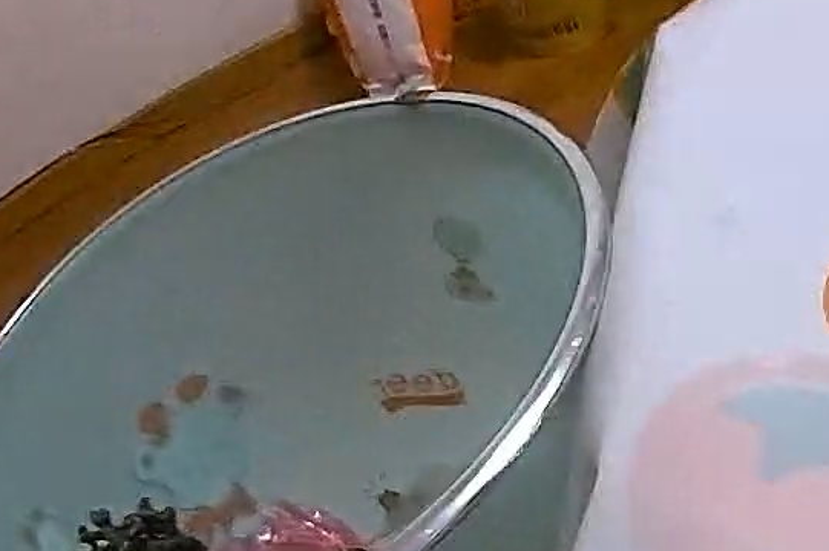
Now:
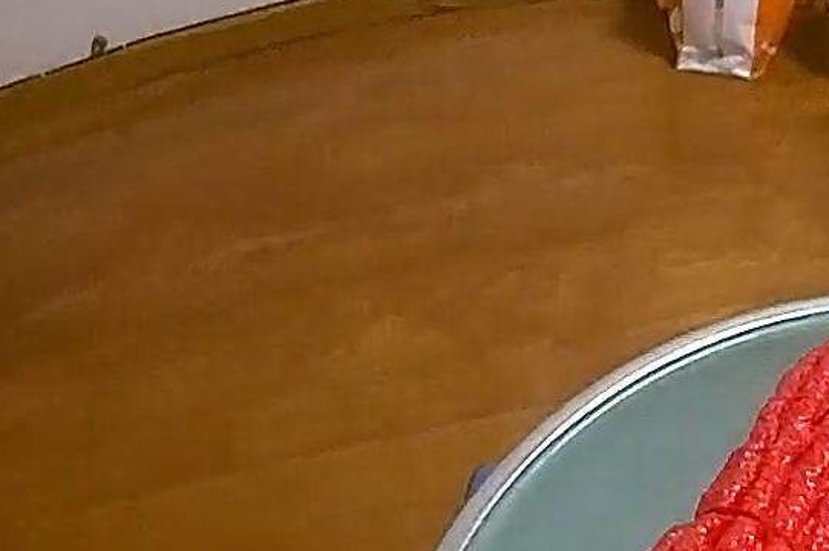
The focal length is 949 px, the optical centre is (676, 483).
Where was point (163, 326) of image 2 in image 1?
hidden
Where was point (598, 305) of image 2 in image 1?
hidden
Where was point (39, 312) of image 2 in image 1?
out of view
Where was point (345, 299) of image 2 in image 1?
hidden
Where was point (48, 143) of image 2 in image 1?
out of view
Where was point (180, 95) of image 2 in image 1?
out of view
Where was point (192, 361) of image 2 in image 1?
hidden
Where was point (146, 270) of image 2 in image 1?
out of view
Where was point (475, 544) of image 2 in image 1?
out of view
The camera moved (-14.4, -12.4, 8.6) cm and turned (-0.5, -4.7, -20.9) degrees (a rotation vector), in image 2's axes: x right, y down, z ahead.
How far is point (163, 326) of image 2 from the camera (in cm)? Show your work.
Match in image 1: hidden, so can't triangulate
Depth by eye: about 109.4 cm
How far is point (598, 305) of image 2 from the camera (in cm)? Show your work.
Match in image 1: hidden, so can't triangulate
Depth by eye: about 113.2 cm
